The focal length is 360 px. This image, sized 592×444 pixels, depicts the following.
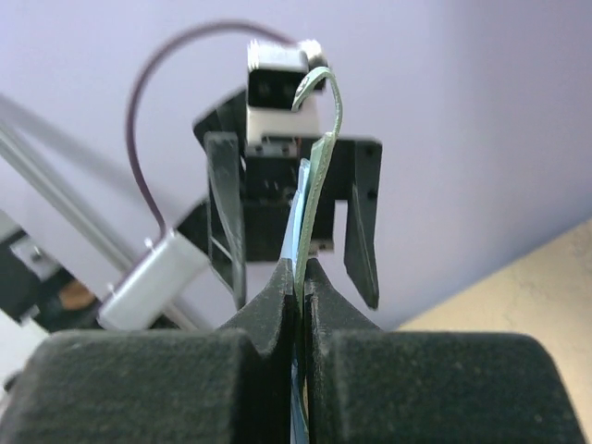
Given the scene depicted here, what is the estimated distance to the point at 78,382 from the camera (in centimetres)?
3.1

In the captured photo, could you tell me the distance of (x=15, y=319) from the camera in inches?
40.22

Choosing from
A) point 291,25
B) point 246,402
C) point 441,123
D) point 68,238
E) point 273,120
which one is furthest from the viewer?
point 68,238

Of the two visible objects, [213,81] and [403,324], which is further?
[403,324]

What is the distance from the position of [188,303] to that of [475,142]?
0.668m

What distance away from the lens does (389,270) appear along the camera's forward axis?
0.749 metres

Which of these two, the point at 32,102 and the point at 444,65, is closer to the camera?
the point at 444,65

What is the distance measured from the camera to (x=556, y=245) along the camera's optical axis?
652 millimetres

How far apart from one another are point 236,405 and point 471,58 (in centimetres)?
68.9

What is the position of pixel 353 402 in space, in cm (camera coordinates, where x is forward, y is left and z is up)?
(3.1, -0.4, -1.5)

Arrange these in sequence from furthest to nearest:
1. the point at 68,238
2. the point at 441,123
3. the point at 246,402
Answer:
the point at 68,238
the point at 441,123
the point at 246,402

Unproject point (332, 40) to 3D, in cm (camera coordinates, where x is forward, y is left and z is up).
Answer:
(58.4, -4.9, 30.2)

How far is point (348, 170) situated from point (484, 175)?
0.503 metres

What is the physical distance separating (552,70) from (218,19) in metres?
0.551

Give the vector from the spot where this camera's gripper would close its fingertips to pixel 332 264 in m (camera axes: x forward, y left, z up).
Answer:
(0.594, -0.063, -0.060)

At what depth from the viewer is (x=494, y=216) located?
692 mm

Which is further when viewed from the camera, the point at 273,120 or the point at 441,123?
the point at 441,123

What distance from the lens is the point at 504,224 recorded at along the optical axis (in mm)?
696

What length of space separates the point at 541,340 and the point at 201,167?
629 mm

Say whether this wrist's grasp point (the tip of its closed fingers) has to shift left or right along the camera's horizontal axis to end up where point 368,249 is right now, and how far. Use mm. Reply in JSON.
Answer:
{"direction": "right", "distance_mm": 46}

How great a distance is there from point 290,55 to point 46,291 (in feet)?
3.815

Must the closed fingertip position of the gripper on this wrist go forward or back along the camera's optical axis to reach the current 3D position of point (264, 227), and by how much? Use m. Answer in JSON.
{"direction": "forward", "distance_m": 0.125}

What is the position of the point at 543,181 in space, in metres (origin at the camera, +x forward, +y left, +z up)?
(0.661, -0.444, 0.083)

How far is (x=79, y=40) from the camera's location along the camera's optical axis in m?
0.601

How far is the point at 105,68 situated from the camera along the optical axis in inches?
24.31

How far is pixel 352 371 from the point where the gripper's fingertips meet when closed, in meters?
0.117

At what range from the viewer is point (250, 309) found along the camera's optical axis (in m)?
0.092
